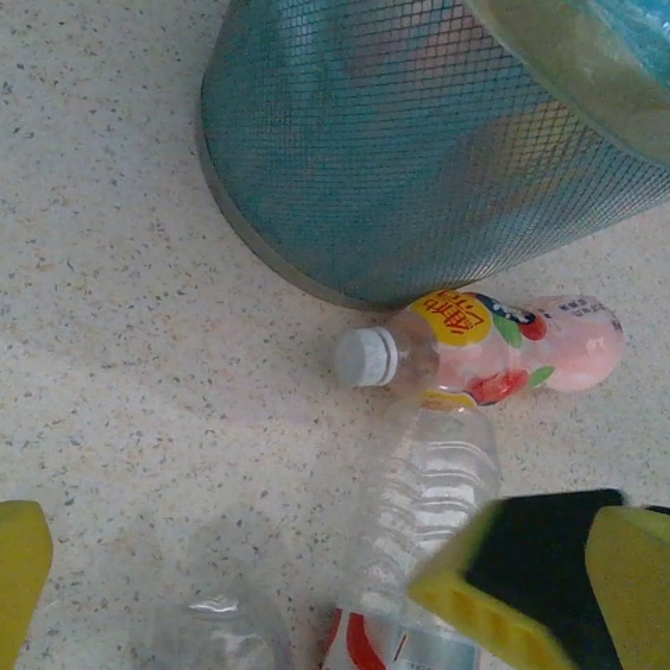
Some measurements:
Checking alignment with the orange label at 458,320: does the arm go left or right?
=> right
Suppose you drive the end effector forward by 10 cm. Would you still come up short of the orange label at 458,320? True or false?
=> true
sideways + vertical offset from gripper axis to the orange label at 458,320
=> 7.3 cm right and 4.9 cm down
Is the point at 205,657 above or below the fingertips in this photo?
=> below
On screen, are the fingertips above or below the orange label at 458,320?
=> below
